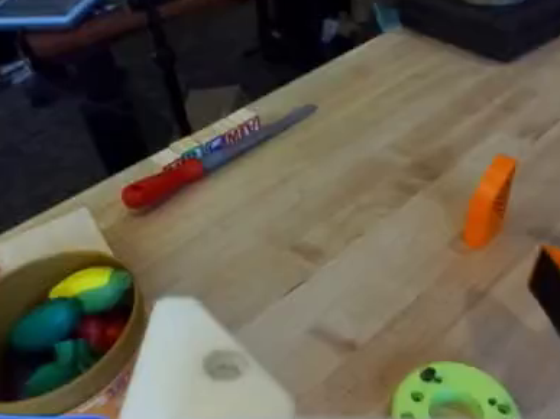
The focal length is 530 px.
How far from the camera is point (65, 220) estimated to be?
21.34 inches

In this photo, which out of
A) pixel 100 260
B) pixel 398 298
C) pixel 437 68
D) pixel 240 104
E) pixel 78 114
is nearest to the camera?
pixel 100 260

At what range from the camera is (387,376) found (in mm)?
421

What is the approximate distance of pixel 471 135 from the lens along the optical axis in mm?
671

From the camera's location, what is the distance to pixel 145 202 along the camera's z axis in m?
0.61

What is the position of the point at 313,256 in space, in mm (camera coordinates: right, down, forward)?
(34, 48, 537)

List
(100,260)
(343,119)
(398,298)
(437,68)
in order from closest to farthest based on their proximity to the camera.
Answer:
(100,260) < (398,298) < (343,119) < (437,68)

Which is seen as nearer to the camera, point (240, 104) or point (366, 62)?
point (366, 62)

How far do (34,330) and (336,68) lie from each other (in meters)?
0.62

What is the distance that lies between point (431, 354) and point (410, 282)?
0.268ft

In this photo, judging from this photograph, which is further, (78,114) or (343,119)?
(78,114)

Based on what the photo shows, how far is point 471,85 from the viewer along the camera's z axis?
76.3 cm

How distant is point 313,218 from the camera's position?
0.58 metres

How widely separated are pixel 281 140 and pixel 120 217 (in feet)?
0.76

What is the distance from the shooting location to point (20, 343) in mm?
398

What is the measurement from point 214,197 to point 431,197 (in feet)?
0.82

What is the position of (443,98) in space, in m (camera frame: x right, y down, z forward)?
(0.230, -0.155, 0.744)

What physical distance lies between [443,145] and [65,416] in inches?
20.34

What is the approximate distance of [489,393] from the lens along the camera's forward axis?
378 millimetres

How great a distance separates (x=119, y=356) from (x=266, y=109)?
49.5cm

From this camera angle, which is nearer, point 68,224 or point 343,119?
point 68,224

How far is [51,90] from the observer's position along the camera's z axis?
294.8 cm

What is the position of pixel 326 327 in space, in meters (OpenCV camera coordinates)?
(0.042, 0.106, 0.466)
